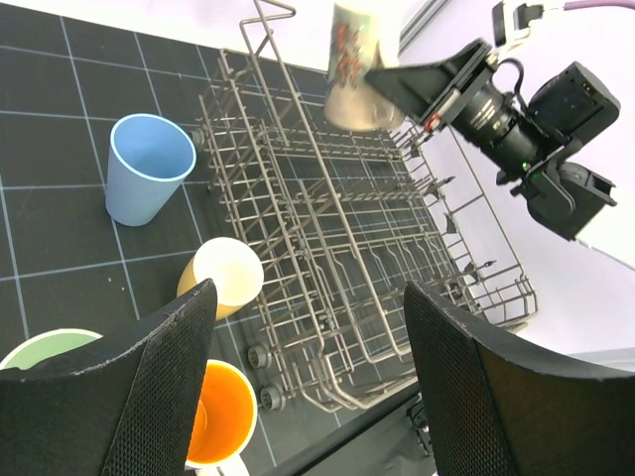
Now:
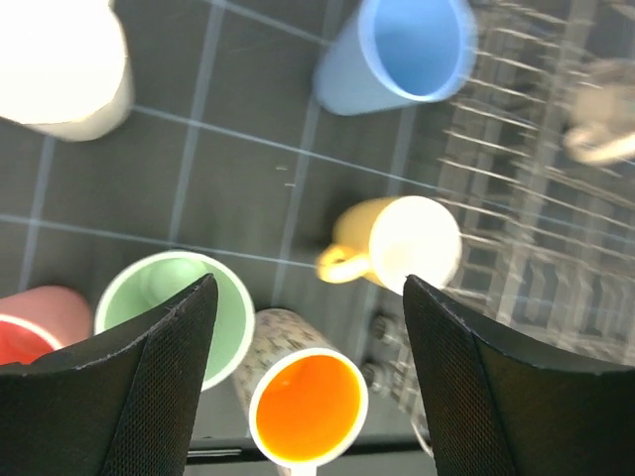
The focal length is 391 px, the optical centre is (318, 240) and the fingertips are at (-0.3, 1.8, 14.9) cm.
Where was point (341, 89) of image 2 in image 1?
[126, 202]
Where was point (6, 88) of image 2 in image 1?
out of view
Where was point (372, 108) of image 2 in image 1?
[159, 206]
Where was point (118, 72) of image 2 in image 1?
out of view
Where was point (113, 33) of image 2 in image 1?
out of view
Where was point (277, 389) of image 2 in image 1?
[200, 433]
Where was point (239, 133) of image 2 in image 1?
[61, 269]
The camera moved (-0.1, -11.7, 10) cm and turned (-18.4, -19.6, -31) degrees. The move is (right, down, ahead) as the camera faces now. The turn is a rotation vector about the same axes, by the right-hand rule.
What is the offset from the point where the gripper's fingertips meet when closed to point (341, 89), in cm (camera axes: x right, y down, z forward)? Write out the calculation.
Same point in image 1: (126, 202)
Lens distortion: small
With the camera's turn undone = (126, 202) rotated by (18.4, 19.6, 31) degrees = (336, 17)
Disparity in y = 17 - 89 = -72 px
Pixels from centre = 17 - 240 = -223 px
Depth = (focal length * move down - pixels from centre * move ahead) / disparity = (391 * (-11.7) - (-223) * 10) / (-72) = (-4574.7 - (-2230)) / (-72) = -2344.7 / (-72) = 32.6 cm
Right of the camera = (x - centre x) * depth / focal length = (341 - 318) * 32.6 / 391 = 1.9 cm
Down from the camera = (y - centre y) * depth / focal length = (89 - 240) * 32.6 / 391 = -12.6 cm
From the fingertips = (right, down, depth) - fingertips = (1.9, -12.6, 32.6) - (-0.3, 1.8, 14.9) = (2.2, -14.4, 17.7) cm
Between the fingers? no
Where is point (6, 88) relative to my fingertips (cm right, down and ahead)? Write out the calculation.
Same point in image 1: out of view, so can't triangulate
Depth by eye ~ 20.0 cm
Right of the camera ~ -16.2 cm
Down from the camera ~ -7.9 cm
From the fingertips = (right, down, depth) - fingertips = (-16.2, -7.9, 20.0) - (-0.3, 1.8, 14.9) = (-15.9, -9.7, 5.1) cm
Between the fingers? no
